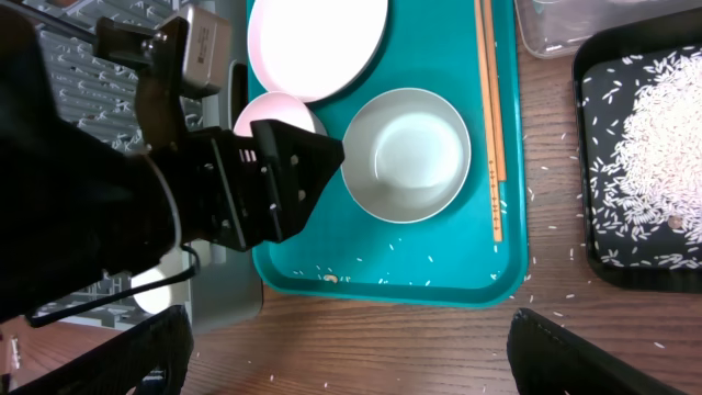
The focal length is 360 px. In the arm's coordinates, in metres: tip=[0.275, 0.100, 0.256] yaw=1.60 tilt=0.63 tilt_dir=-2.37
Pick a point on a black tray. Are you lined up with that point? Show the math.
Black tray: pixel (671, 32)
Where the gripper would land, going straight down: (474, 239)
Offset right in the image ≈ 0.138 m
Offset up in the image ≈ 0.156 m
Image right, in the arm's axes = (cos(yaw), sin(yaw)) = (cos(1.60), sin(1.60)) = (-0.029, 1.000)
Image up, in the arm's axes = (-sin(yaw), cos(yaw)) = (-1.000, -0.029)
Move = offset right * image right + offset up * image up = 0.138 * (-0.029, 1.000) + 0.156 * (-1.000, -0.029) = (-0.160, 0.133) m
New position = tip + move = (0.275, 0.100) + (-0.160, 0.133) = (0.115, 0.233) m
Length of the move = sqrt((-0.160)^2 + 0.133^2) = 0.208 m
Lined up (within 0.02 m)? 0.208 >= 0.02, so no
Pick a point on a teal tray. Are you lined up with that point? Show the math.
Teal tray: pixel (374, 252)
Where the gripper would land, going straight down: (474, 239)
Offset right in the image ≈ -0.102 m
Offset up in the image ≈ -0.019 m
Image right, in the arm's axes = (cos(yaw), sin(yaw)) = (cos(1.60), sin(1.60)) = (-0.029, 1.000)
Image up, in the arm's axes = (-sin(yaw), cos(yaw)) = (-1.000, -0.029)
Move = offset right * image right + offset up * image up = -0.102 * (-0.029, 1.000) + (-0.019) * (-1.000, -0.029) = (0.022, -0.101) m
New position = tip + move = (0.275, 0.100) + (0.022, -0.101) = (0.297, -0.001) m
Length of the move = sqrt(0.022^2 + (-0.101)^2) = 0.103 m
Lined up (within 0.02 m)? 0.103 >= 0.02, so no
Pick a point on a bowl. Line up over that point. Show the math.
Bowl: pixel (313, 37)
Where the gripper would land, going straight down: (474, 239)
Offset right in the image ≈ -0.178 m
Offset up in the image ≈ 0.226 m
Image right, in the arm's axes = (cos(yaw), sin(yaw)) = (cos(1.60), sin(1.60)) = (-0.029, 1.000)
Image up, in the arm's axes = (-sin(yaw), cos(yaw)) = (-1.000, -0.029)
Move = offset right * image right + offset up * image up = -0.178 * (-0.029, 1.000) + 0.226 * (-1.000, -0.029) = (-0.221, -0.185) m
New position = tip + move = (0.275, 0.100) + (-0.221, -0.185) = (0.054, -0.085) m
Length of the move = sqrt((-0.221)^2 + (-0.185)^2) = 0.288 m
Lined up before moving (within 0.02 m)? 0.288 >= 0.02, so no
